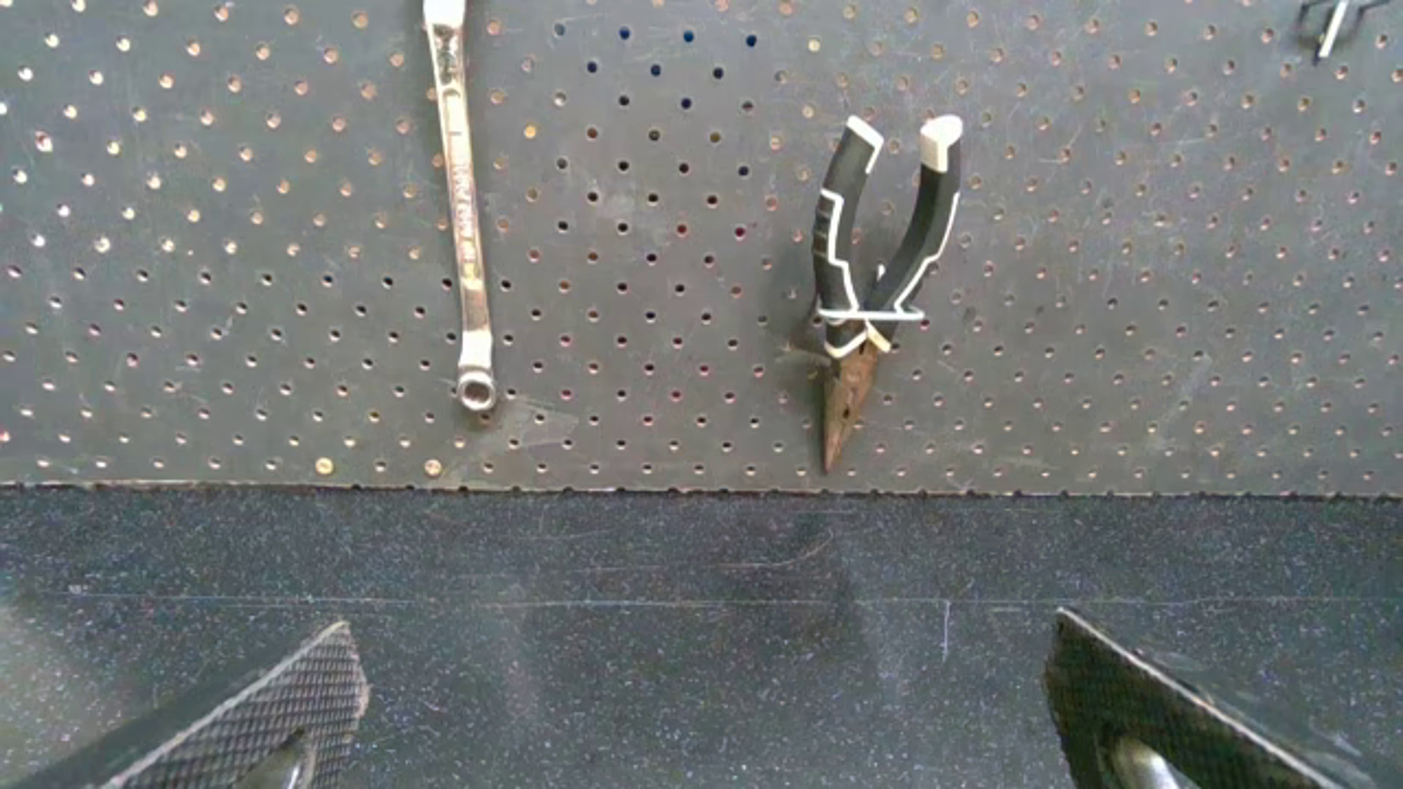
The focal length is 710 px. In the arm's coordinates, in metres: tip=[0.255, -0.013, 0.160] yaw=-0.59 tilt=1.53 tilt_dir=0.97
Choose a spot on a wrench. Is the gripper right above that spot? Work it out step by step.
Wrench: pixel (459, 209)
Where the gripper would land: below the image
Offset right in the image ≈ -0.109 m
Offset up in the image ≈ 0.224 m
Image right, in the arm's axes = (cos(yaw), sin(yaw)) = (cos(-0.59), sin(-0.59)) = (0.831, -0.556)
Image up, in the arm's axes = (-sin(yaw), cos(yaw)) = (0.556, 0.831)
Move = offset right × image right + offset up × image up = -0.109 × (0.831, -0.556) + 0.224 × (0.556, 0.831) = (0.034, 0.247) m
Target = tip + move = (0.255, -0.013) + (0.034, 0.247) = (0.289, 0.234) m
Length of the move = √(0.034² + 0.247²) = 0.249 m
Lined up (within 0.02 m)? 0.249 ≥ 0.02, so no
